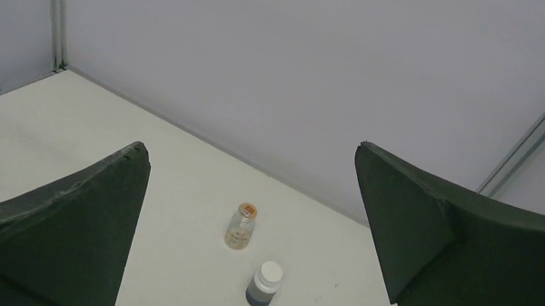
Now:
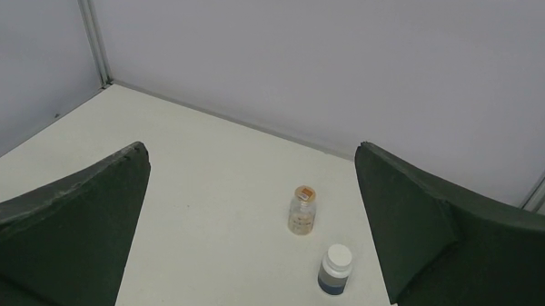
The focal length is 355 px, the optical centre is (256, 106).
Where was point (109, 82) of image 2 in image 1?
[62, 66]
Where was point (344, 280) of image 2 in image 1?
[271, 295]
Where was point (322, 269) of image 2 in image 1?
[252, 284]
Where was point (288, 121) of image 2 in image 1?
[239, 139]
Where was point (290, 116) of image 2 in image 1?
[241, 135]
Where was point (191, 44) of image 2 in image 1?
[159, 47]
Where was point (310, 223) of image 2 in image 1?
[246, 239]
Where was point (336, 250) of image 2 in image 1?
[269, 266]
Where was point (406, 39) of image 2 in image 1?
[359, 86]
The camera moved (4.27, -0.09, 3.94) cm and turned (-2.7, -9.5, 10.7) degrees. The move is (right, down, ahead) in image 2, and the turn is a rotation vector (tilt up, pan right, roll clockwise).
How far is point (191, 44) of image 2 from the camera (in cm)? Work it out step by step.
Same point in image 1: (159, 47)
Lens distortion: small
Corrected for the turn = (159, 47) rotated by (2.7, 9.5, -10.7) degrees = (209, 45)
Parallax in x = 209 - 191 = 18 px
Pixels from centre = 209 - 256 = -47 px
Depth = (focal length * move right - pixels from centre * move ahead) / parallax = (355 * 4.27 - (-47) * 3.94) / 18 = (1515.85 - (-185.18)) / 18 = 1701.03 / 18 = 94.5 cm
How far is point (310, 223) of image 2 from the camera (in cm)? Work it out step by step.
Same point in image 1: (246, 239)
Lens distortion: small
Corrected for the turn = (246, 239) rotated by (2.7, 9.5, -10.7) degrees = (328, 216)
Parallax in x = 328 - 310 = 18 px
Pixels from centre = 328 - 256 = 72 px
Depth = (focal length * move right - pixels from centre * move ahead) / parallax = (355 * 4.27 - 72 * 3.94) / 18 = (1515.85 - 283.68) / 18 = 1232.17 / 18 = 68.5 cm
